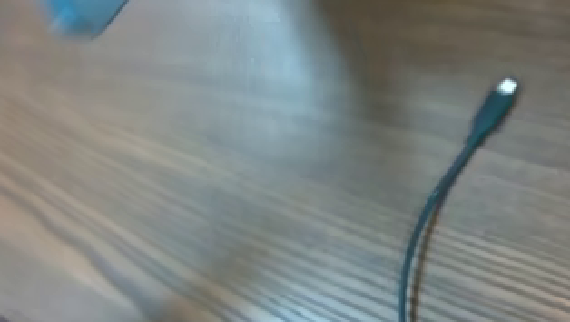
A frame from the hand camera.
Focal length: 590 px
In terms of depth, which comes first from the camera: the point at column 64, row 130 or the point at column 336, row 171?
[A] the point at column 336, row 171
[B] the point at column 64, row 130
[A]
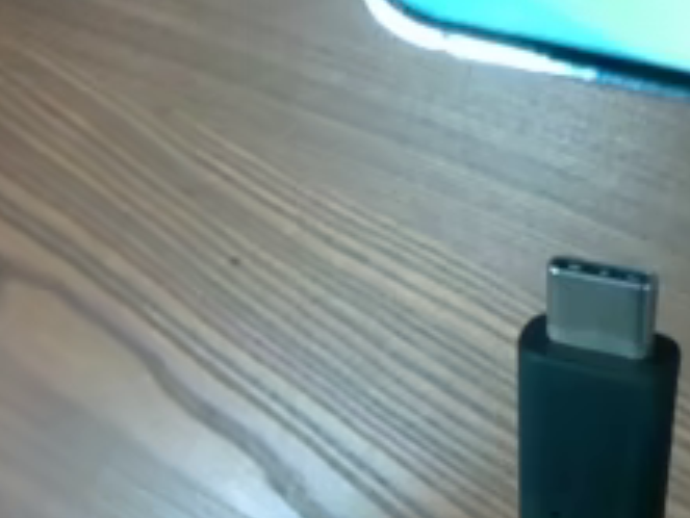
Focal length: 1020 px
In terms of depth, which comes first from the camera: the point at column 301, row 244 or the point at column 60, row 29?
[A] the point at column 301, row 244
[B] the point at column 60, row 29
[A]
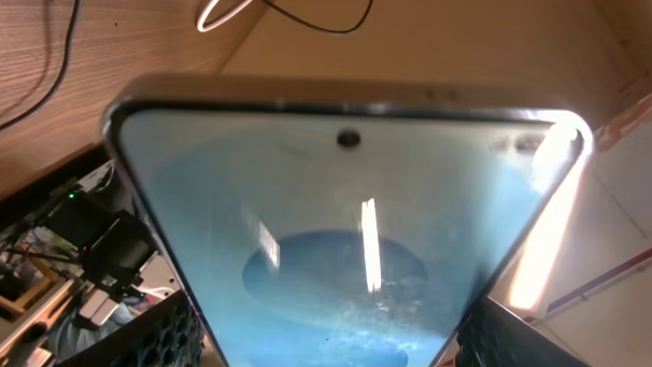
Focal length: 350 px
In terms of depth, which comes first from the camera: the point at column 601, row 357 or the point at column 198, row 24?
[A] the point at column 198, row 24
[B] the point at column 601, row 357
[A]
